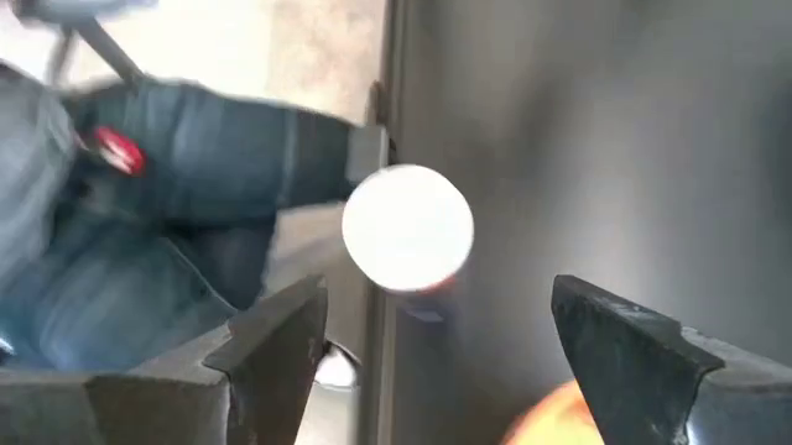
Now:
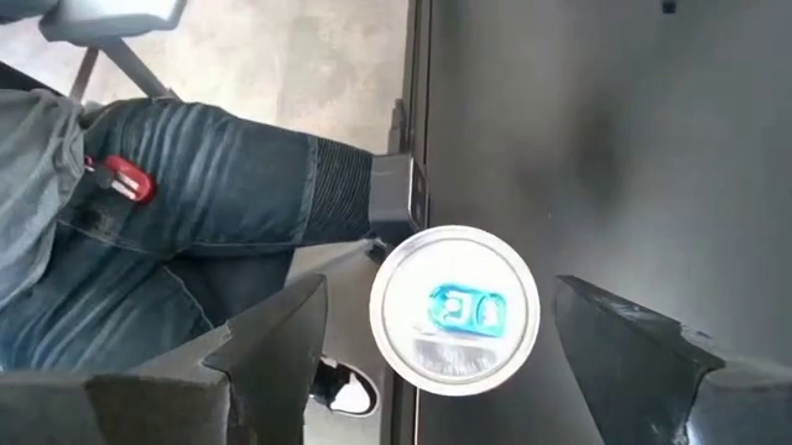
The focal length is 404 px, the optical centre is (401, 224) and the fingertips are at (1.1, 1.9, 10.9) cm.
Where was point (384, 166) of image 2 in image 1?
[360, 137]
